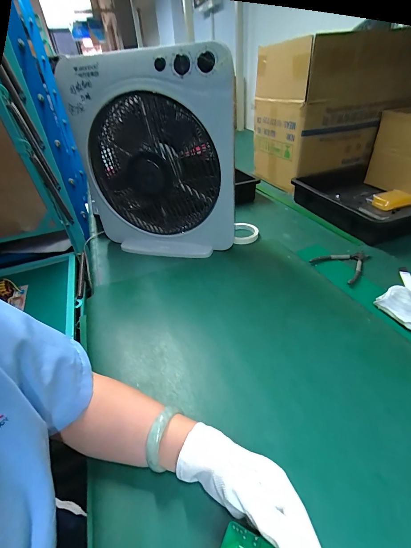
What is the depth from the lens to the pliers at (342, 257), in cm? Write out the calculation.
Edges: (309, 260), (366, 260)
Physical span across the view ≈ 13.5 cm
Apparent span = 366 - 309 = 57 px
Focal length ≈ 270 px
Depth = focal length * physical span / apparent span = 270 * 13.5 / 57 = 63.9 cm
